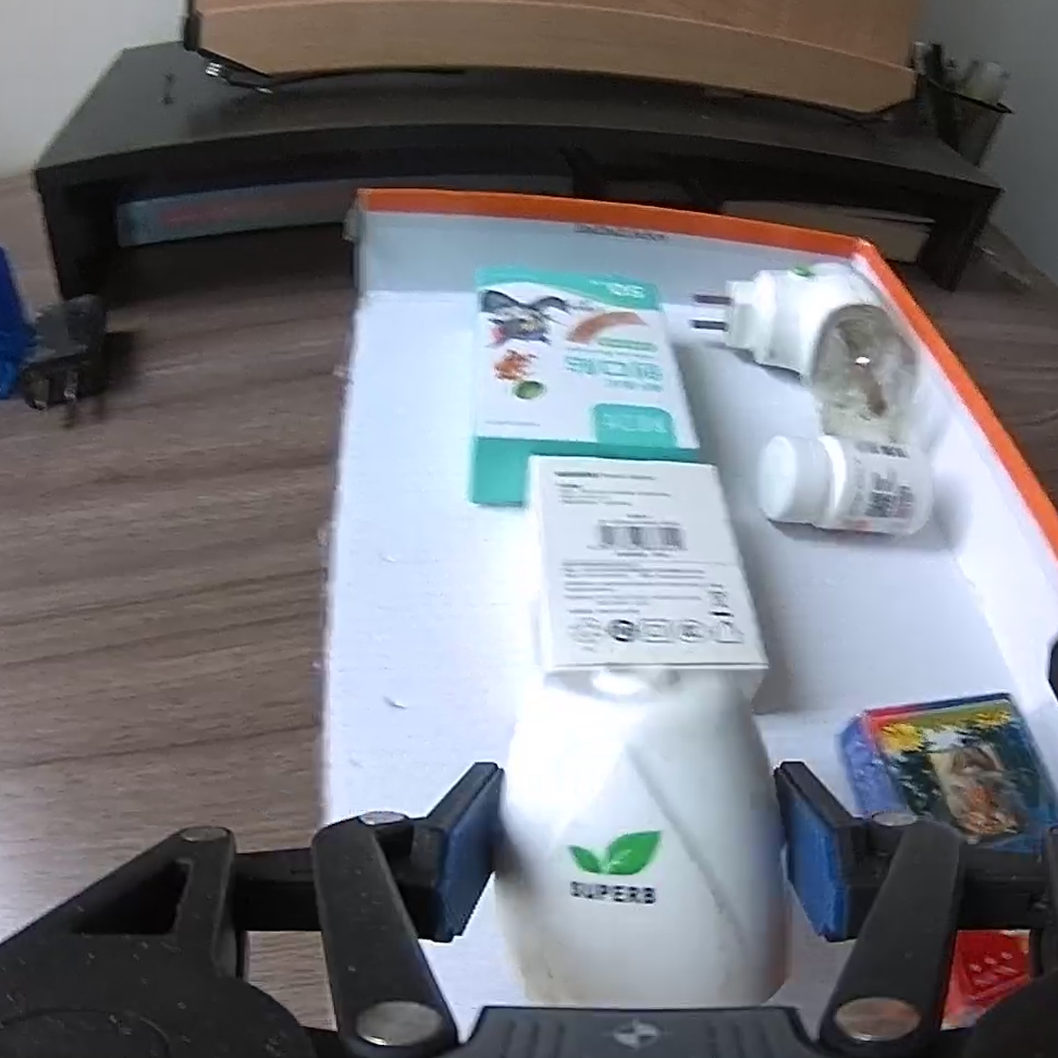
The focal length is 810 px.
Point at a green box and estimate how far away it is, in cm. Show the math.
Position in the image: (580, 374)
Edges: (474, 386), (684, 392)
Size in pixels = sqrt((684 - 474)**2 + (392 - 386)**2) = 210 px
Actual size ~ 6.9 cm
Distance from the camera = focal length * actual size / size in pixels = 810 * 6.9 / 210 = 26.6 cm
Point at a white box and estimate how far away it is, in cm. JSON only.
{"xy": [646, 561], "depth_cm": 22.3}
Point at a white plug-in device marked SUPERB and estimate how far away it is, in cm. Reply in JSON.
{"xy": [639, 832], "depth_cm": 11.0}
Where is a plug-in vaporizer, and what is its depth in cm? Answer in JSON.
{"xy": [810, 342], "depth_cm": 30.5}
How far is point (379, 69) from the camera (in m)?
0.30
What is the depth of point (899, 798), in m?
0.20
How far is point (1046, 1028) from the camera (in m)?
0.05
